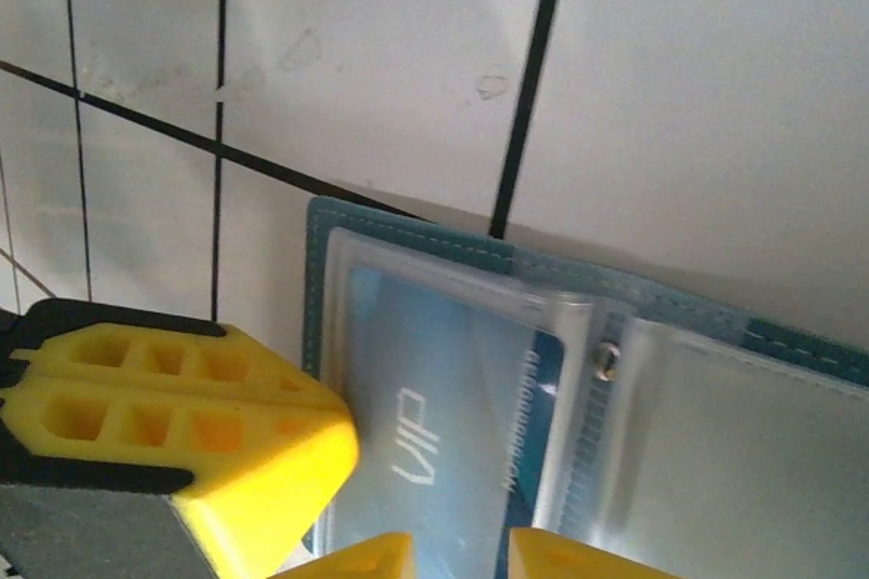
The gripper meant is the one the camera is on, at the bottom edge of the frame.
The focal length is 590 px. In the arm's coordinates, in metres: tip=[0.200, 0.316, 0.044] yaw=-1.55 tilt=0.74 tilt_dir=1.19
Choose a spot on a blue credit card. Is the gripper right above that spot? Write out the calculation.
Blue credit card: pixel (452, 384)
Spot straight below the gripper: (524, 516)
Error right in the image: about -0.017 m
Error up in the image: about 0.022 m
Image right, in the arm's axes = (cos(yaw), sin(yaw)) = (cos(-1.55), sin(-1.55)) = (0.021, -1.000)
Image up, in the arm's axes = (-sin(yaw), cos(yaw)) = (1.000, 0.021)
Move = error right * image right + error up * image up = -0.017 * (0.021, -1.000) + 0.022 * (1.000, 0.021) = (0.022, 0.017) m
Goal = tip + move = (0.200, 0.316) + (0.022, 0.017) = (0.222, 0.333) m
Length of the move = sqrt(0.022^2 + 0.017^2) = 0.028 m
Lined up (within 0.02 m)? 0.028 >= 0.02, so no
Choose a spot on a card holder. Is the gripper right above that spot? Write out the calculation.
Card holder: pixel (754, 476)
Spot straight below the gripper: (524, 516)
Error right in the image: about 0.035 m
Error up in the image: about 0.013 m
Image right, in the arm's axes = (cos(yaw), sin(yaw)) = (cos(-1.55), sin(-1.55)) = (0.021, -1.000)
Image up, in the arm's axes = (-sin(yaw), cos(yaw)) = (1.000, 0.021)
Move = error right * image right + error up * image up = 0.035 * (0.021, -1.000) + 0.013 * (1.000, 0.021) = (0.014, -0.035) m
Goal = tip + move = (0.200, 0.316) + (0.014, -0.035) = (0.214, 0.281) m
Length of the move = sqrt(0.014^2 + (-0.035)^2) = 0.038 m
Lined up (within 0.02 m)? 0.038 >= 0.02, so no
